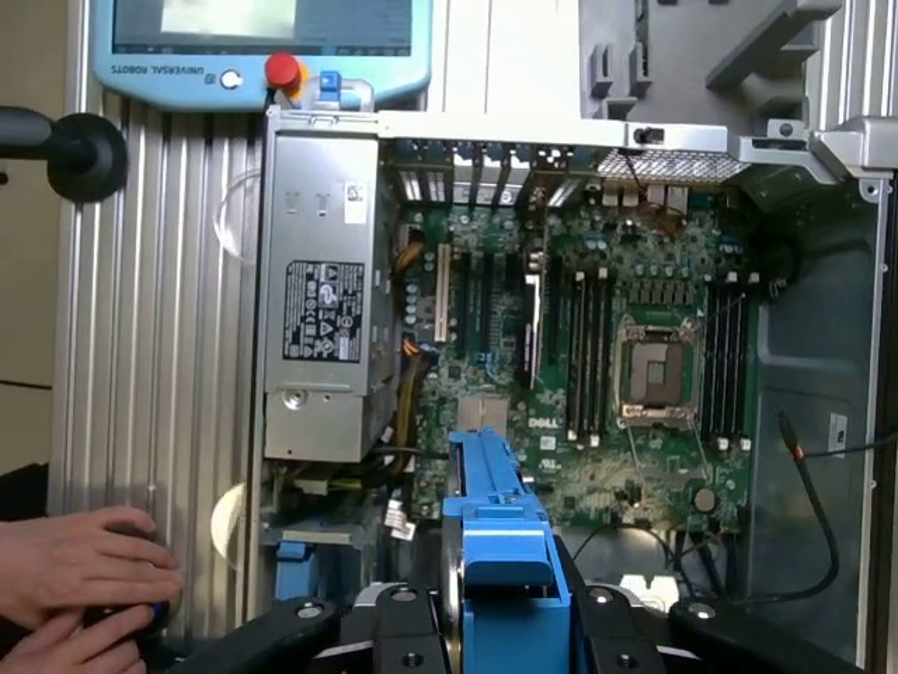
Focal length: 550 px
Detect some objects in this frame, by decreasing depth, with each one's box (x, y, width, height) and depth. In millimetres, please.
- black cable: [671, 531, 26, 66], 518 mm
- black cable: [723, 535, 16, 62], 514 mm
- black cable: [690, 534, 35, 64], 513 mm
- black round stand: [0, 107, 128, 97], 504 mm
- green computer motherboard: [403, 194, 355, 338], 501 mm
- black cable: [735, 413, 104, 192], 364 mm
- silver power supply unit: [257, 129, 137, 333], 356 mm

